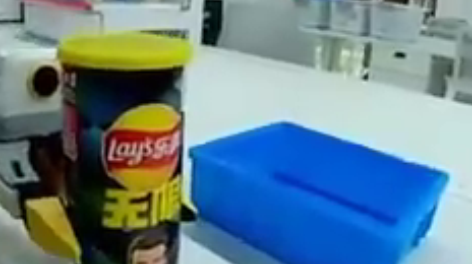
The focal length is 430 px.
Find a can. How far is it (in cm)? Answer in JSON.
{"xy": [121, 88], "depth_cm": 18.6}
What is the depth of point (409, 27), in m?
2.64
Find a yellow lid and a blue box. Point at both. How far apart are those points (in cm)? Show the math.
Yellow lid: at (108, 49), depth ≈ 18.9 cm
Blue box: at (342, 195), depth ≈ 48.7 cm
Offset across the image ≈ 24.4 cm
Depth offset = 48.7 − 18.9 = 29.8 cm
Straight-line distance = √(offset across the image² + depth offset²) = √(24.4² + 29.8²) = 38.5 cm
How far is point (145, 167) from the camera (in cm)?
20.0
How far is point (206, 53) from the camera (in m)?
1.45
